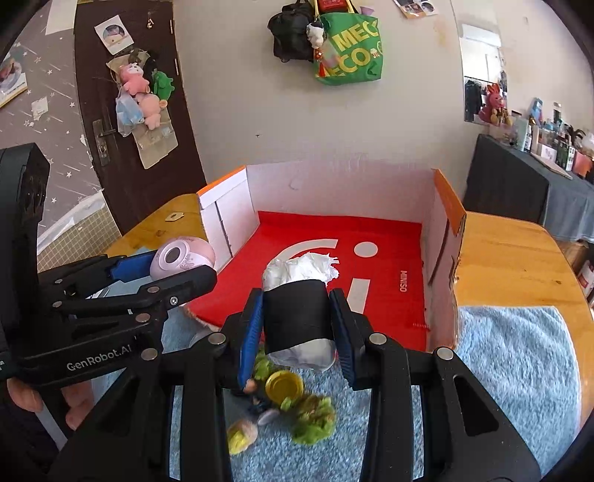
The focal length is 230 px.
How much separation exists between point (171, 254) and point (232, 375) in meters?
0.113

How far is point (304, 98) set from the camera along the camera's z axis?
111.0 centimetres

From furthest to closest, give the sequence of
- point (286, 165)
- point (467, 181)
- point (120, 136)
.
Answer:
point (467, 181), point (120, 136), point (286, 165)

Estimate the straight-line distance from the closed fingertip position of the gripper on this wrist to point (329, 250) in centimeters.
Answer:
19.0

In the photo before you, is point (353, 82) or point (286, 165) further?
point (353, 82)

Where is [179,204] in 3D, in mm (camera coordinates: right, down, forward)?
(-321, -91, 575)

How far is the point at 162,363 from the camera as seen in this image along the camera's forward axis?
62 millimetres

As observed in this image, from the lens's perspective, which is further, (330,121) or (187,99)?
(187,99)

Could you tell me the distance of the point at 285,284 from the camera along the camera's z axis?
0.369 feet

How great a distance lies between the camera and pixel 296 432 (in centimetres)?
11.6

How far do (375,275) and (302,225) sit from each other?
144 millimetres

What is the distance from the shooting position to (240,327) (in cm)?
8.5

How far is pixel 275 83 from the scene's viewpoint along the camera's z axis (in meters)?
1.101

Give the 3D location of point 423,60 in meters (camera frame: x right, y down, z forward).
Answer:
(0.642, -0.888, 0.758)

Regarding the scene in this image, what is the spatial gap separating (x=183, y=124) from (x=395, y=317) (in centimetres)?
170.2

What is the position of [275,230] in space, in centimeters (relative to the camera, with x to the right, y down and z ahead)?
(-3.2, -1.1, 36.9)

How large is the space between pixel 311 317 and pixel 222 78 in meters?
1.557

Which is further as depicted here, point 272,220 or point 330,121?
point 330,121

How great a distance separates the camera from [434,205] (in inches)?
9.84

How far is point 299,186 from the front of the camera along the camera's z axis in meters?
0.329

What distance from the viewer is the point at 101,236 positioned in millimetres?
856

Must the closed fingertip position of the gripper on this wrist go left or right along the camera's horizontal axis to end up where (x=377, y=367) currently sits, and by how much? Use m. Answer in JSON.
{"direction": "right", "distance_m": 0.026}

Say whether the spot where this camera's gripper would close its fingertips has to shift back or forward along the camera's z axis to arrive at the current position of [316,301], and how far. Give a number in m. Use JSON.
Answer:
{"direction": "back", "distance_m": 0.023}

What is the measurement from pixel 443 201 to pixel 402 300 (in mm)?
113

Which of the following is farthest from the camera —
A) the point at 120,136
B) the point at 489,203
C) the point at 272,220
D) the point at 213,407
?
the point at 120,136

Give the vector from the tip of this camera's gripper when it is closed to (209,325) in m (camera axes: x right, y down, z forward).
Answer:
(-0.076, 0.041, 0.050)

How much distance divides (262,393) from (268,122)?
4.556 feet
